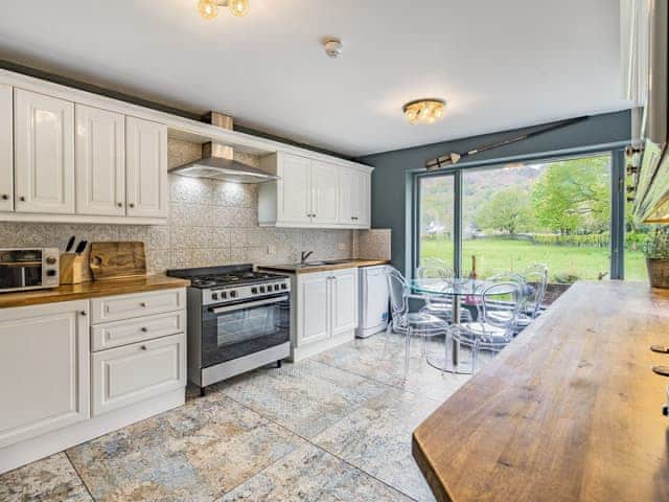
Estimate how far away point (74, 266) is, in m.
2.57
